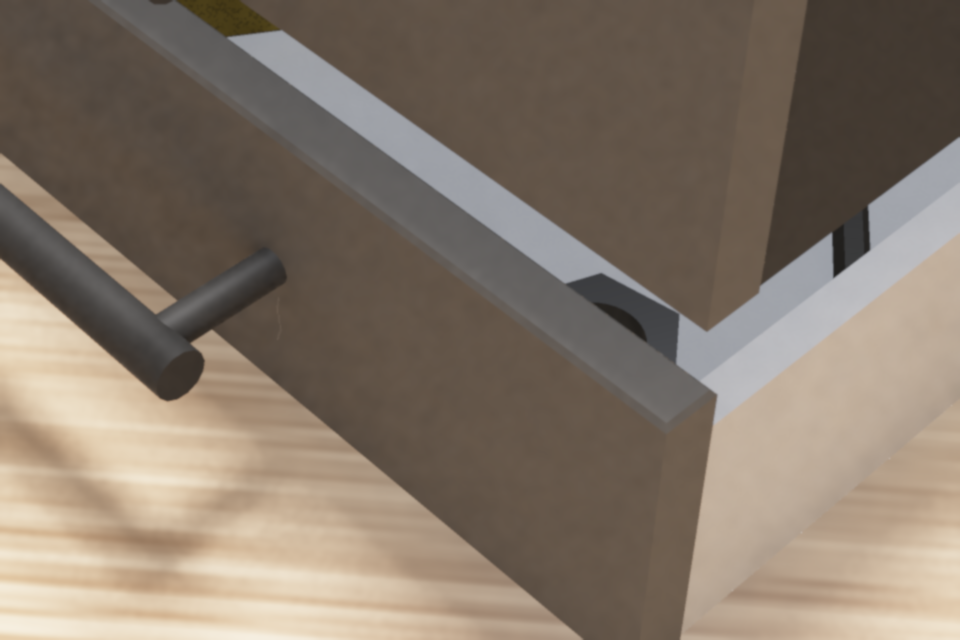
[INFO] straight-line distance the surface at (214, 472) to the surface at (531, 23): 15.1 centimeters
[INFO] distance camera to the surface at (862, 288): 36.8 centimeters
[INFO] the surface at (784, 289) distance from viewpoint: 44.5 centimeters
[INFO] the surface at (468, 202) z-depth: 46.1 centimeters
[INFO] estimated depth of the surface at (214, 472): 42.9 centimeters
